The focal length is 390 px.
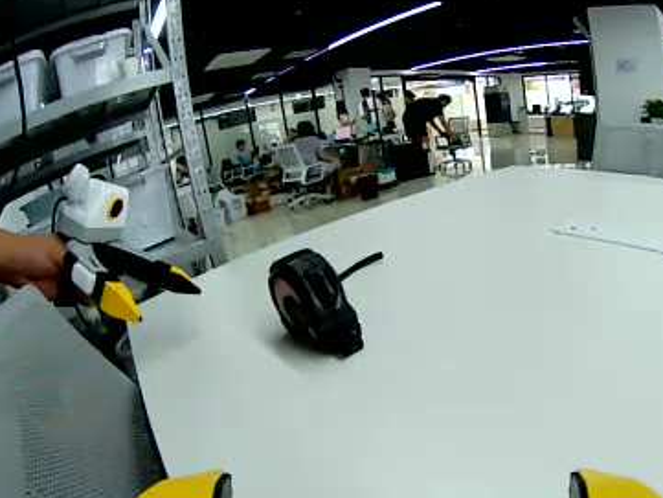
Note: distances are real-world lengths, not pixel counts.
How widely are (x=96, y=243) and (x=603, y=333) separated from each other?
0.520m

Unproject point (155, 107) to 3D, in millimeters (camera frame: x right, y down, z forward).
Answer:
(-757, -599, 1440)

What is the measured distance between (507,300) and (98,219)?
44.3 centimetres

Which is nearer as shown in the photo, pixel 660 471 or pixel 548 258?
pixel 660 471

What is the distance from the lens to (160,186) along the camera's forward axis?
4.049 ft

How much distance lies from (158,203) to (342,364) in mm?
1128

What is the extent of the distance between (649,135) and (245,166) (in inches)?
210.62

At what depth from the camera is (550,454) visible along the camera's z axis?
0.175 meters

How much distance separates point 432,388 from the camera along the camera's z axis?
0.870 ft

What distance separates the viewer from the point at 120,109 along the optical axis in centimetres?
117.9

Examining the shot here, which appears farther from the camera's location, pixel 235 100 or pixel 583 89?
pixel 235 100

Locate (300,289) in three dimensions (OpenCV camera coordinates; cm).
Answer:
(-2.8, 3.5, 33.9)

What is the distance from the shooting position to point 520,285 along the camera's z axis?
1.257 ft

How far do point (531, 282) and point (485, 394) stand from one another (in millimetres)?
192

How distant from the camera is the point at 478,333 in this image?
0.317 meters

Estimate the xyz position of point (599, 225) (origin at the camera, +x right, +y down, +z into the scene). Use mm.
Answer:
(417, -49, 507)

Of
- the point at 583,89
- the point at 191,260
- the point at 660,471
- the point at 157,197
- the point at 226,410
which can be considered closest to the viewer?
the point at 660,471

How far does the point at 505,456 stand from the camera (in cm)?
18.6

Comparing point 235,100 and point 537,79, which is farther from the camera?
point 235,100

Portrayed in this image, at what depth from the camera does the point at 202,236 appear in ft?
3.832

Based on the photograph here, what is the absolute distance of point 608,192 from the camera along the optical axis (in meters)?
0.689

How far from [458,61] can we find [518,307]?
5.945 metres

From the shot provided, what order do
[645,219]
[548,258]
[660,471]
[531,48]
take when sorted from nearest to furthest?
1. [660,471]
2. [548,258]
3. [645,219]
4. [531,48]
